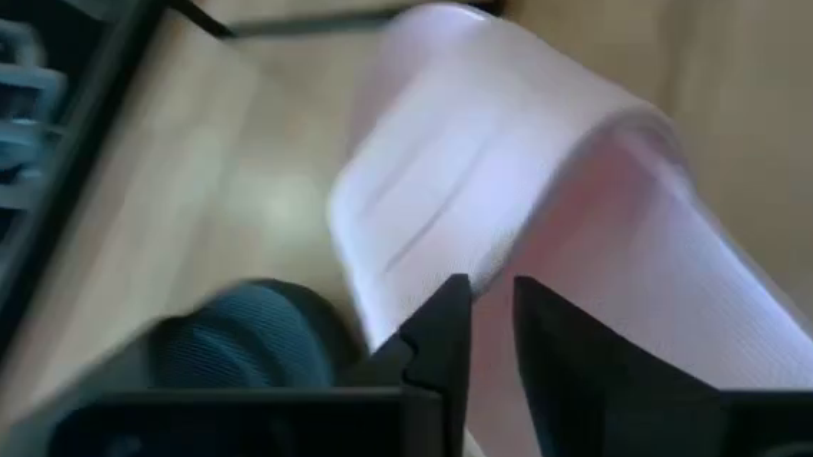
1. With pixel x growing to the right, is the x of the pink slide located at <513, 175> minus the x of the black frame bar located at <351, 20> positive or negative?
positive
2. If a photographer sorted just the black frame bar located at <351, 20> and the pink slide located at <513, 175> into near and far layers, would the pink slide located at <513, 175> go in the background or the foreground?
the foreground
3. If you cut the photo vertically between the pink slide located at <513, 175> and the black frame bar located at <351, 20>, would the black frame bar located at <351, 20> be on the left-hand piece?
yes
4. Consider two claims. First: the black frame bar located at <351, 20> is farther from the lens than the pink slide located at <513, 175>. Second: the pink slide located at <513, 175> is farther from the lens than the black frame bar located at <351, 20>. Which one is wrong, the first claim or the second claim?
the second claim
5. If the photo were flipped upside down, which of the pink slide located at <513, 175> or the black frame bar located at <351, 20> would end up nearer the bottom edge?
the black frame bar
